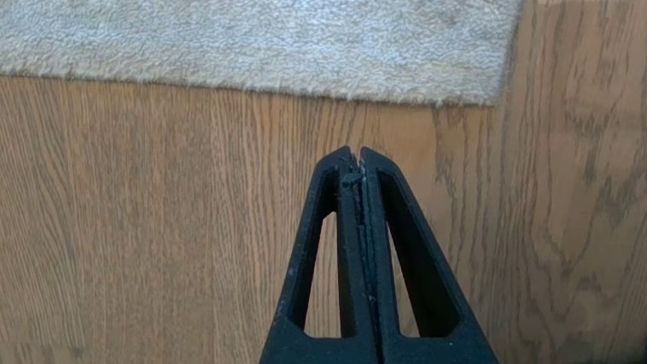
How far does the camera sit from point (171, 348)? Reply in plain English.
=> Point (171, 348) sits 0.559 m from the camera.
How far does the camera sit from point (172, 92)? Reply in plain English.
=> Point (172, 92) sits 0.453 m from the camera.
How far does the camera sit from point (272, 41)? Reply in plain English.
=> Point (272, 41) sits 0.421 m from the camera.
